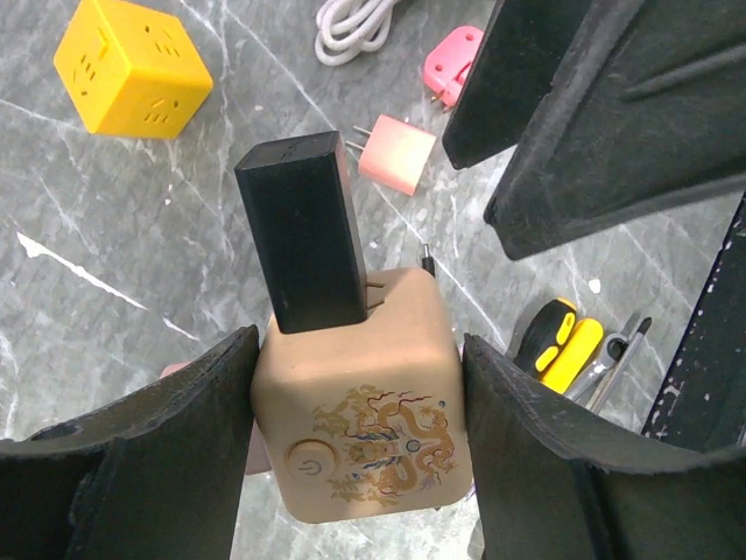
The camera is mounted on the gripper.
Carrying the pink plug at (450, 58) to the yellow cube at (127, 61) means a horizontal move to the left in the frame.
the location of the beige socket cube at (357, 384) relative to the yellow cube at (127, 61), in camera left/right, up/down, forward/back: 136 mm to the right, 148 mm down and 149 mm back
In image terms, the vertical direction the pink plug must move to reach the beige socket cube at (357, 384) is down.
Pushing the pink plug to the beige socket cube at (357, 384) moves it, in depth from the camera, closer
